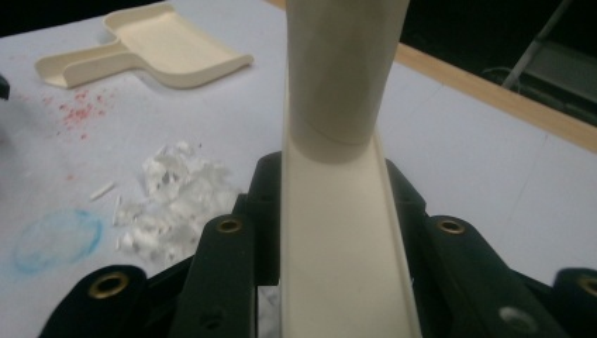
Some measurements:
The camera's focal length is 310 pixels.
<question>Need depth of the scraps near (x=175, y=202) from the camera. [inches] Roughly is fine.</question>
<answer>Around 9 in</answer>
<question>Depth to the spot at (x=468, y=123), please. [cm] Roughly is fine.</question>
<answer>Around 32 cm</answer>
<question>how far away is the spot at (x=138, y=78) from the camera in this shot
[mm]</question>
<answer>Around 318 mm</answer>
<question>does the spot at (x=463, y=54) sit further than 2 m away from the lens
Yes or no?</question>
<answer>No</answer>
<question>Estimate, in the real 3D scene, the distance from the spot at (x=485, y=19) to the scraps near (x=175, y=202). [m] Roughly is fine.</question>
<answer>Around 1.62 m</answer>
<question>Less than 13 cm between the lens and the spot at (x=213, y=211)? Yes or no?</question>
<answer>No</answer>
